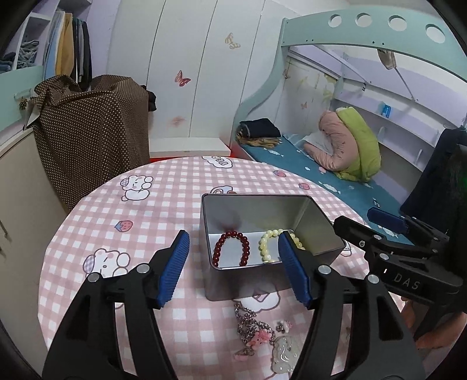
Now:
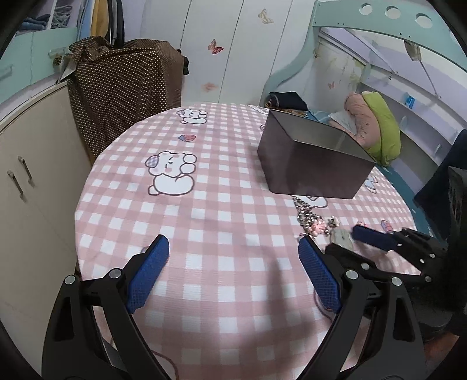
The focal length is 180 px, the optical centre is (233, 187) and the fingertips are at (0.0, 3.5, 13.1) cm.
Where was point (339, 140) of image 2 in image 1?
[300, 210]
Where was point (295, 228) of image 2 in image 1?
[232, 343]
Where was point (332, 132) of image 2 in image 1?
[292, 201]
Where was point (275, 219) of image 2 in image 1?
[209, 335]
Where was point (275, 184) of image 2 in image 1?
[211, 291]
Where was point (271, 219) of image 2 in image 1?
[204, 335]
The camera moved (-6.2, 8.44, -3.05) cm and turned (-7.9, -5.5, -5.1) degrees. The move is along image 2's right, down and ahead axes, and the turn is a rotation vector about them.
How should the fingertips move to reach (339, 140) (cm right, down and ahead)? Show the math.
Same point in image 1: (300, 210)
Lens distortion: too large to triangulate
Depth by eye ≈ 25.6 cm
Right of the camera ≈ 17.7 cm
Down from the camera ≈ -7.9 cm
Offset = (right, down, depth) - fingertips = (17.7, -7.9, 25.6) - (0.0, 3.5, 13.1) = (17.7, -11.4, 12.5) cm
Would closing now pinch that exact spot? no
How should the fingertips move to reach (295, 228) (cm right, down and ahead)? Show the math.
Same point in image 1: (232, 343)
Lens distortion: too large to triangulate
Depth by eye ≈ 16.7 cm
Right of the camera ≈ 6.1 cm
Down from the camera ≈ 4.0 cm
Offset = (right, down, depth) - fingertips = (6.1, 4.0, 16.7) - (0.0, 3.5, 13.1) = (6.1, 0.5, 3.6) cm
Would closing now pinch that exact spot? no
